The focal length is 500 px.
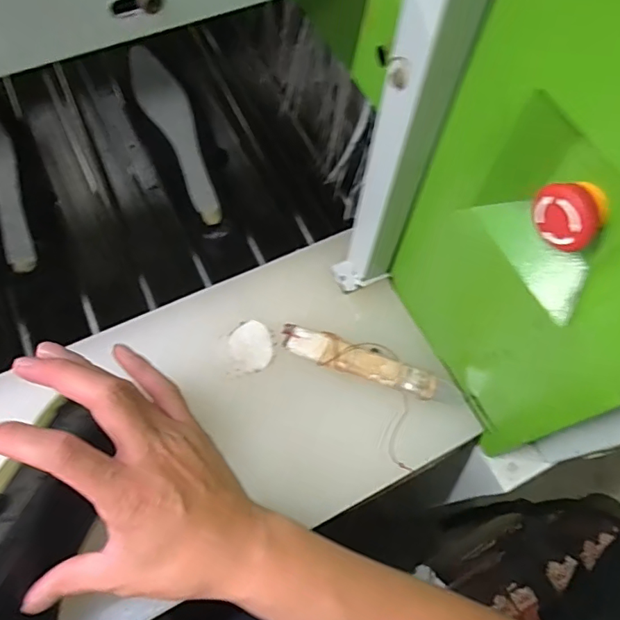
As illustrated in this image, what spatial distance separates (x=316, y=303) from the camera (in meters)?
0.492

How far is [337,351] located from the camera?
0.454 meters

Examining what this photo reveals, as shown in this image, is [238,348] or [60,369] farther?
[238,348]

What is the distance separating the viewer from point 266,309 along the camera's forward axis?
19.05 inches

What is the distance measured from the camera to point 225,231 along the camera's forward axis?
1.831 ft

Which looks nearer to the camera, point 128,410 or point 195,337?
point 128,410

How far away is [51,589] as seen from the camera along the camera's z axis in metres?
0.312

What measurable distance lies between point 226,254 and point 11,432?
0.361m

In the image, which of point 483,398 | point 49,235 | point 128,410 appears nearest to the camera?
point 128,410

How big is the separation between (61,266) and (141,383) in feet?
0.960

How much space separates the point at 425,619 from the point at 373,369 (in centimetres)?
20.1

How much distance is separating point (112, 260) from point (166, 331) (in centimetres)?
21.7

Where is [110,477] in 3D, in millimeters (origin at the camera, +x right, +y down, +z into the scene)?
(-111, 93, 279)

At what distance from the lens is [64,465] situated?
10.49 inches

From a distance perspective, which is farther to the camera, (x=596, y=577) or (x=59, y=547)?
(x=596, y=577)

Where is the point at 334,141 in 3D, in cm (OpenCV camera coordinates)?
(2.5, -17.4, 52.0)

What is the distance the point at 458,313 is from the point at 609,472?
96.1 cm

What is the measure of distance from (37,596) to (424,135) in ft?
1.243

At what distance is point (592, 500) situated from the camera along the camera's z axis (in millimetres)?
679

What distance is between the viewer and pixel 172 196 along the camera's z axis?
58.9cm

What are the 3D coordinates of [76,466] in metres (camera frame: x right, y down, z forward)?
(-0.126, 0.085, 0.271)

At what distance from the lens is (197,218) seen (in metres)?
0.568

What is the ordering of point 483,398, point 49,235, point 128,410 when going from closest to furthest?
1. point 128,410
2. point 483,398
3. point 49,235
